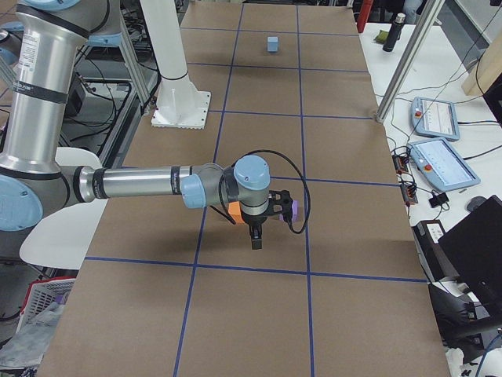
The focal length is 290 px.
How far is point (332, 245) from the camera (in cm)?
106.2
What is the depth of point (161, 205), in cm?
116.1
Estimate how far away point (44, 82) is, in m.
0.543
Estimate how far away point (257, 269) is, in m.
1.012
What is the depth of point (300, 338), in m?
0.889
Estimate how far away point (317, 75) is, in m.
1.659
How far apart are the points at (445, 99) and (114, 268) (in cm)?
190.8
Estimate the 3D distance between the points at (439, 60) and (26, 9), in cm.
225.4
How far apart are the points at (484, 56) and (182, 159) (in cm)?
171.0
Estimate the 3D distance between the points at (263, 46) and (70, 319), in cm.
170.9
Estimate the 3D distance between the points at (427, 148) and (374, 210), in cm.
56.7
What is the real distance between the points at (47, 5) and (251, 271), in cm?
86.7
